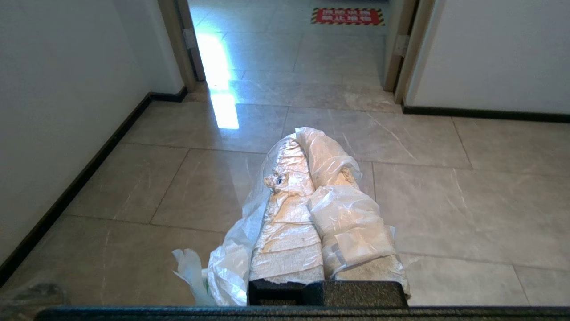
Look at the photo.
I'm wondering how far the spot at pixel <424, 233> is from the spot at pixel <90, 240>.
[1] 1.17 m [2] 0.54 m
[1]
Please tell me the depth of the spot at pixel <549, 177> as seen from the camera.
[1] 1.66 m [2] 2.40 m [3] 3.47 m [4] 1.15 m
[4]
Between the spot at pixel <90, 240> and the spot at pixel <272, 75>, what's closest to the camera?
[1] the spot at pixel <272, 75> [2] the spot at pixel <90, 240>
[2]
